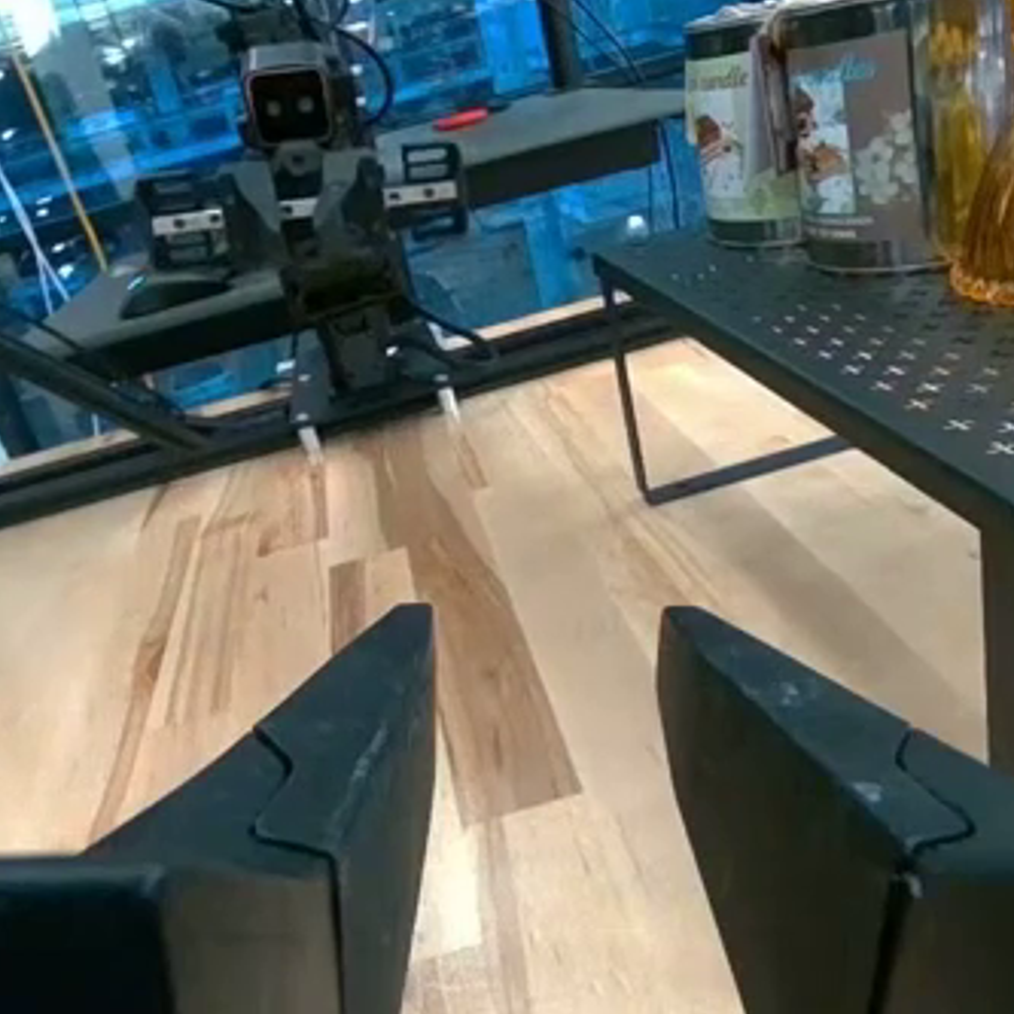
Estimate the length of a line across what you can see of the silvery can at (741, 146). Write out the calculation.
Actual size ≈ 8.7 cm
Opposite edges: (718, 12), (759, 246)
Size in the image = √((759 − 718)² + (246 − 12)²) = 238 px
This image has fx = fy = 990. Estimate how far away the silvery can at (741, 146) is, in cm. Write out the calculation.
Distance = focal length × actual size ÷ size in the image = 990 × 8.7 ÷ 238 = 36.2 cm
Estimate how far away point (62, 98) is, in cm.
314.6
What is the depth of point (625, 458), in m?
0.579
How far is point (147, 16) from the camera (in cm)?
306.6
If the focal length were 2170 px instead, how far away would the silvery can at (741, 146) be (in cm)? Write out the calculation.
Distance = focal length × actual size ÷ size in the image = 2170 × 8.7 ÷ 238 = 79.3 cm
